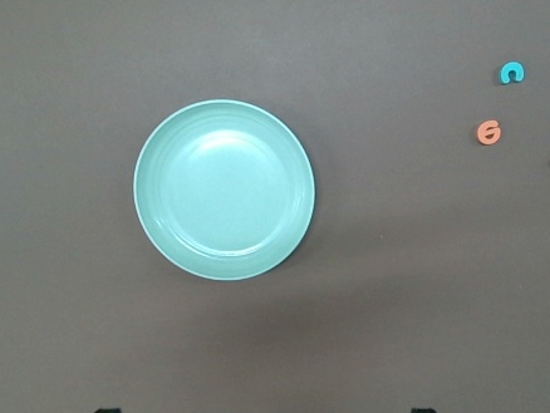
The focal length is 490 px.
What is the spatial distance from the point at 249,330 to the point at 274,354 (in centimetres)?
4.3

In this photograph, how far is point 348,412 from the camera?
0.59 meters

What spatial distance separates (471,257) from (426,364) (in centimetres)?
14.2

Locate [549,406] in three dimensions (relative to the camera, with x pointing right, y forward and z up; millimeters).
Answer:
(344, 576, -250)

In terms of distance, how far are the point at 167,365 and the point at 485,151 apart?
45.2 cm

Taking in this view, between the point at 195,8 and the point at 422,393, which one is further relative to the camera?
the point at 422,393

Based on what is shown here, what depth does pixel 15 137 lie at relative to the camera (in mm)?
562

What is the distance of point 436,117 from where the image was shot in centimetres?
53.5

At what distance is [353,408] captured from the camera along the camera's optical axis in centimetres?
58.9

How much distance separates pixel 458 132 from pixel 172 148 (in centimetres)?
31.7

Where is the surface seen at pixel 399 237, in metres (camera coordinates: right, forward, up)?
(0.145, 0.556, -0.037)

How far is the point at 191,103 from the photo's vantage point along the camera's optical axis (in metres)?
0.55

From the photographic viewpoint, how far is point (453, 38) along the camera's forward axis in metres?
0.52

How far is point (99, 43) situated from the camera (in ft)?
1.78

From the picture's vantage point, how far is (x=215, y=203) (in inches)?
21.86

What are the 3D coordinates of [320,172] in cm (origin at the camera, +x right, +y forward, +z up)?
(5.2, 55.0, 3.8)

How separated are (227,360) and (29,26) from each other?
43.5 centimetres

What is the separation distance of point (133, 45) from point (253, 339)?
35.9cm

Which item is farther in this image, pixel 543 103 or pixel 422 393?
pixel 422 393

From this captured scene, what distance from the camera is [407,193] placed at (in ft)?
1.80

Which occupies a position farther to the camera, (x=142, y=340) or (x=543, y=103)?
(x=142, y=340)
